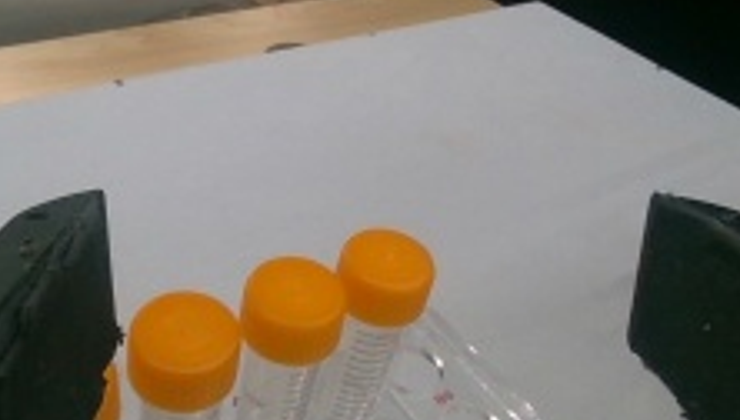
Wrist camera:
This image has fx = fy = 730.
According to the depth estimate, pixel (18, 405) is 6 centimeters from the camera.
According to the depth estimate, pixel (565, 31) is 62 centimeters from the camera.
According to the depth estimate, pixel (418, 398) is 28 centimeters from the camera.
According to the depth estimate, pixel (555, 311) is 34 centimeters from the camera.
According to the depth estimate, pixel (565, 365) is 32 centimeters from the camera.
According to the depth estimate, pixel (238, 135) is 40 centimeters from the camera.
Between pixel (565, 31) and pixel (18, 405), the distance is 61 centimeters.
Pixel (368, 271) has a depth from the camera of 15 centimeters.
